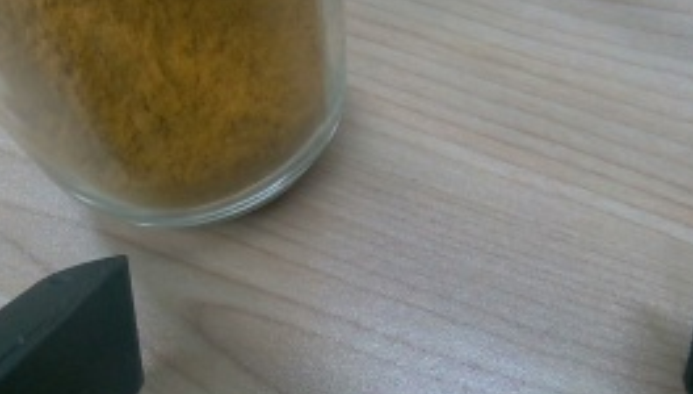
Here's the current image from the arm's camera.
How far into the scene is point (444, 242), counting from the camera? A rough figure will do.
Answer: around 7 centimetres
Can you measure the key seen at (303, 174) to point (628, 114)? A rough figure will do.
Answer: This photo doesn't show any key.
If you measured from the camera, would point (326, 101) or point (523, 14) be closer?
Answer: point (326, 101)
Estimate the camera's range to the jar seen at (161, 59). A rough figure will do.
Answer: around 5 centimetres
